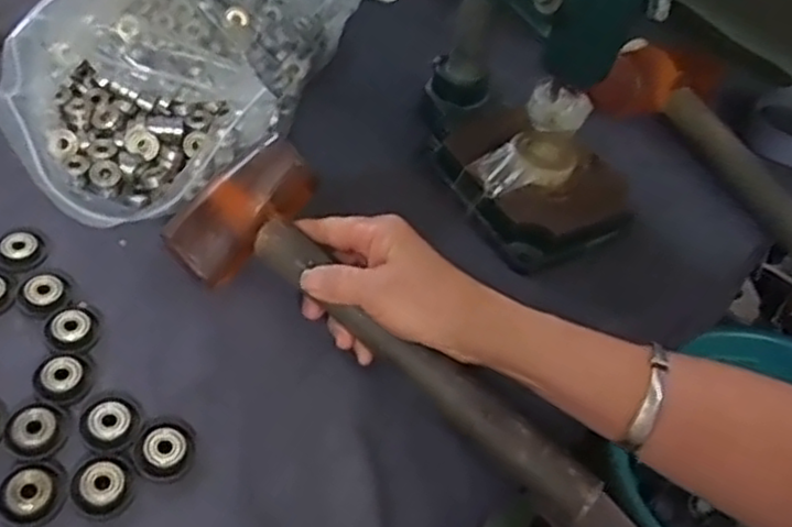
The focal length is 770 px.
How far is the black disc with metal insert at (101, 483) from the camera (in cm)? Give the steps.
Opposite edges: (70, 488), (131, 488)
Actual size ≈ 3.1 cm
Size in the image = 131 − 70 = 61 px
Depth = focal length × actual size ÷ size in the image = 770 × 3.1 ÷ 61 = 39.1 cm
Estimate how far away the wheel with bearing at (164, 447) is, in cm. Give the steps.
Opposite edges: (133, 451), (194, 451)
Actual size ≈ 3.3 cm
Size in the image = 194 − 133 = 61 px
Depth = focal length × actual size ÷ size in the image = 770 × 3.3 ÷ 61 = 41.7 cm
